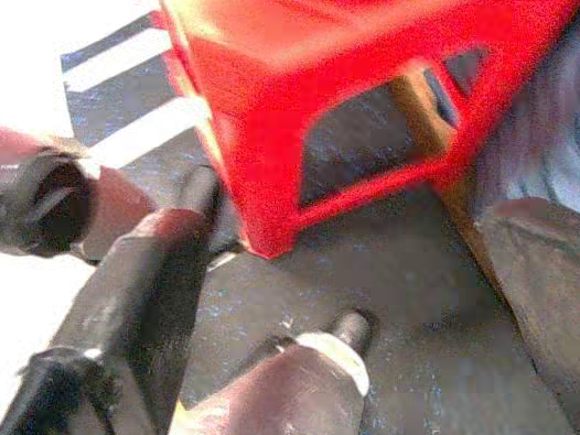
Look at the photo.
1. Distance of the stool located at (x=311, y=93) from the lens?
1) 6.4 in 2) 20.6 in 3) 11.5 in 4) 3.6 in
3)
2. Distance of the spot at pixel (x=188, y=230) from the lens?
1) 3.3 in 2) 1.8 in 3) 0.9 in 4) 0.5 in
1)
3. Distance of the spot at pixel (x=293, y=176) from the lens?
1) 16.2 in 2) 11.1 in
1)
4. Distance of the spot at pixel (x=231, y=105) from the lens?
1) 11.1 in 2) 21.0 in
1)
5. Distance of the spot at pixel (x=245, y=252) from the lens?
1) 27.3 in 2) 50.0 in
1)
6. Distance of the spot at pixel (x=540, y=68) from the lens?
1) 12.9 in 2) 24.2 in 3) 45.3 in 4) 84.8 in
1)
